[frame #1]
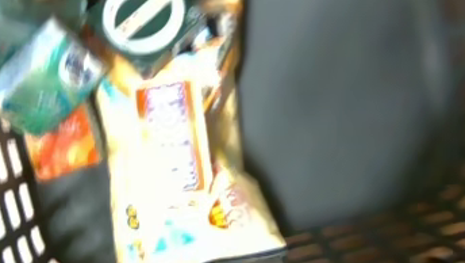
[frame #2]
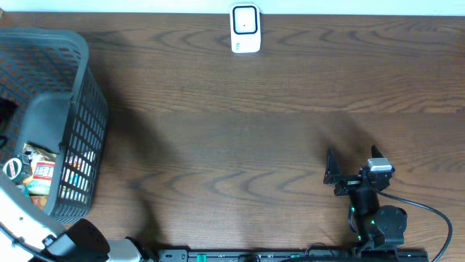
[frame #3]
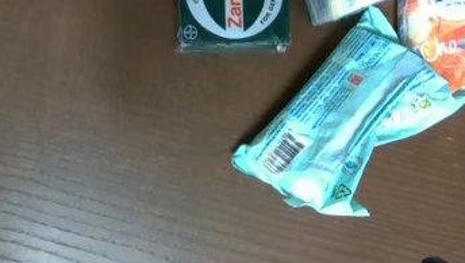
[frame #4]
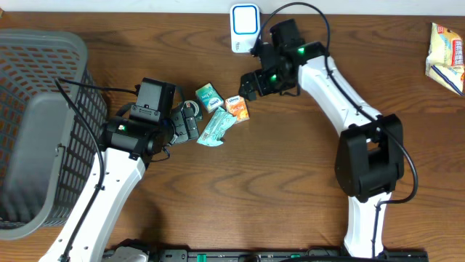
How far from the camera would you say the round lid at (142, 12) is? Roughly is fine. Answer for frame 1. 0.31 meters
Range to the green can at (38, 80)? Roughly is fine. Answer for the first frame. 0.27 meters
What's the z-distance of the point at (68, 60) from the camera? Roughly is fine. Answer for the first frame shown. 0.28 meters
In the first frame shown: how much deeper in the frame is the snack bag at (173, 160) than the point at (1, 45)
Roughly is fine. 0.04 meters
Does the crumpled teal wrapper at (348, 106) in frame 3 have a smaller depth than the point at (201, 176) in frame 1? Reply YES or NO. YES
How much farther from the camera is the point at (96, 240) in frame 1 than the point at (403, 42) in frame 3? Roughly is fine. 0.09 meters
